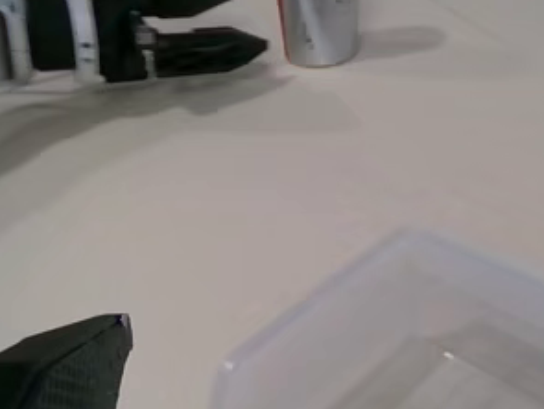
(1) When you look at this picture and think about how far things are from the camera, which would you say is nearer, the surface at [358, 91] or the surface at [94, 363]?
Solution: the surface at [94, 363]
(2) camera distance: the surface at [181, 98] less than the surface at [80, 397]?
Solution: no
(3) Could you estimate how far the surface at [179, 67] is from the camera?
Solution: 50.7 cm
